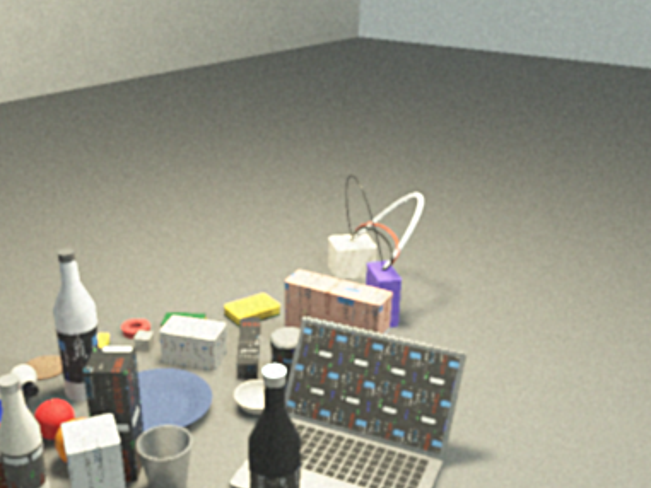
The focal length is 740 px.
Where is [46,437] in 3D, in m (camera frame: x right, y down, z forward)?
(-0.494, 0.344, 1.268)

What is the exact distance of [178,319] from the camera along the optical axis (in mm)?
1557

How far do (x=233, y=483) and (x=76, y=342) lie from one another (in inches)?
16.28

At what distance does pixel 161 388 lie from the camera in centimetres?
144.2

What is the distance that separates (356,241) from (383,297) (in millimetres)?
478

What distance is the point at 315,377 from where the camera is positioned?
1352 millimetres

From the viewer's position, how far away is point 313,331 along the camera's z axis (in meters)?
1.369

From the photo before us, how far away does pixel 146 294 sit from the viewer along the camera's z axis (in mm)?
1826

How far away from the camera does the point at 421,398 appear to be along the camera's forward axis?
1.287m

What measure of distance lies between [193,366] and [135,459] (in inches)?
14.10

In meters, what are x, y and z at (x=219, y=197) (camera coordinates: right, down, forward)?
(-0.363, -0.158, 2.507)

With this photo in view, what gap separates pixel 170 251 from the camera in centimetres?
207.4

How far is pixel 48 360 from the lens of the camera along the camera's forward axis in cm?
152.2

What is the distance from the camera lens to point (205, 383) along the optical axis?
1432mm

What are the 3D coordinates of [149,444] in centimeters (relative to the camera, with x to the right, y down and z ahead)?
(-29.1, 33.1, 118.7)
